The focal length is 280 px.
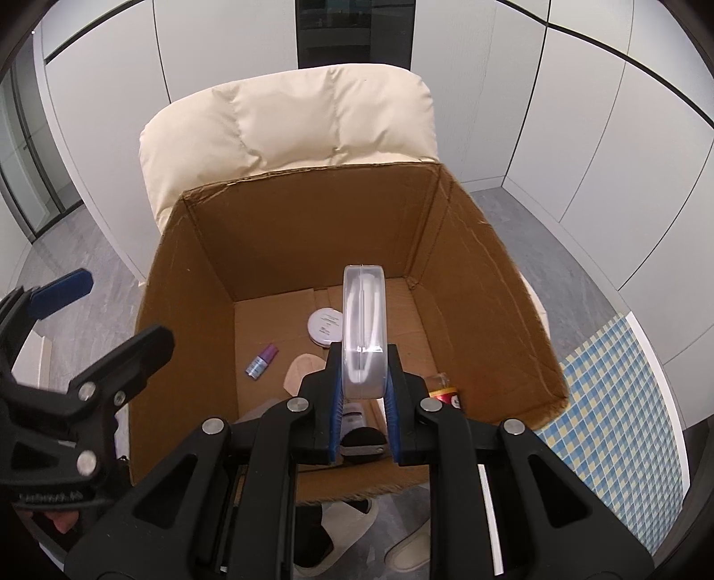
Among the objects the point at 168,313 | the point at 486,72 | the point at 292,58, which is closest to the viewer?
the point at 168,313

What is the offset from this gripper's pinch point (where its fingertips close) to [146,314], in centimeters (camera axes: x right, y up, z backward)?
(-17.2, 1.4, -4.4)

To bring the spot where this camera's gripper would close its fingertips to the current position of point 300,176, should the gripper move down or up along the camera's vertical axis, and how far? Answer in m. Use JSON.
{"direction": "up", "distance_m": 0.152}

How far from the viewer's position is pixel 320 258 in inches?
15.02

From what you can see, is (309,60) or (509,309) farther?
(309,60)

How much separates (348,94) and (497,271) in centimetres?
41.1

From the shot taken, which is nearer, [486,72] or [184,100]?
[184,100]

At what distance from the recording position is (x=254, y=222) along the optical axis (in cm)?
30.0

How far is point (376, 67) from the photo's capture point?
39.6 centimetres

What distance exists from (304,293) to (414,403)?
1.195 ft

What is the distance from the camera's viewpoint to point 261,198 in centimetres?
27.6

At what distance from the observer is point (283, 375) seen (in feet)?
1.162

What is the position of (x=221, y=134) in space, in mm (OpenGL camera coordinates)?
(-221, 246, -355)

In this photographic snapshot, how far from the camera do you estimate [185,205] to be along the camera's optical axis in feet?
0.831

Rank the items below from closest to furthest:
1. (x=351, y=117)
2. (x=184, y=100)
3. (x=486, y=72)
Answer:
(x=184, y=100), (x=351, y=117), (x=486, y=72)

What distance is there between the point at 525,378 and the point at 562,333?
100.6 cm

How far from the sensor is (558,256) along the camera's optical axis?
1153mm

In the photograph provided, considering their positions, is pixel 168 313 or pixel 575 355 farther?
pixel 575 355

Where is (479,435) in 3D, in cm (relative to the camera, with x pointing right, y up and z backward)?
(3.6, -4.5, -6.7)

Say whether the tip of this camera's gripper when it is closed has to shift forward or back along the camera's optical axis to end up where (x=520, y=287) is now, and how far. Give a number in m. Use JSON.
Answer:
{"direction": "forward", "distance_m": 0.073}

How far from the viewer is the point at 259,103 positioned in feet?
1.176

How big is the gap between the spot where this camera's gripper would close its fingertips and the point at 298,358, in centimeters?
24.5

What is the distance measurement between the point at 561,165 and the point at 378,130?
118.6cm

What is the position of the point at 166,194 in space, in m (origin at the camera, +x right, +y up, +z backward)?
(-0.316, 0.152, -0.354)

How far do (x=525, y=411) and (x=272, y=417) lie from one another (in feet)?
0.722

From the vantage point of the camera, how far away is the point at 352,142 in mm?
455

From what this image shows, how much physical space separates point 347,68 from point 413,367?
20.79 inches
